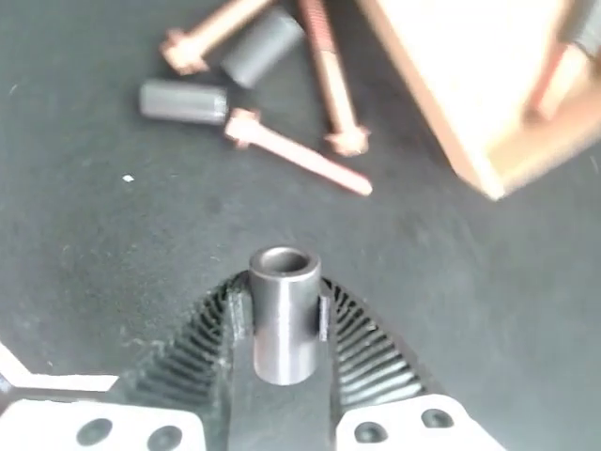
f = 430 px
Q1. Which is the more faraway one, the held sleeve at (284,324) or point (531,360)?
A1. The farther one is point (531,360).

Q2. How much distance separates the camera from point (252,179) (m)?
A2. Approximately 0.225 meters.

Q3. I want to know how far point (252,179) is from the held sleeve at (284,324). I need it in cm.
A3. Just about 12.2 centimeters.

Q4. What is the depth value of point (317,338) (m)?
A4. Roughly 0.124 meters.

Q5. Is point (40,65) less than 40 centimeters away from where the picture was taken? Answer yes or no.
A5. Yes.

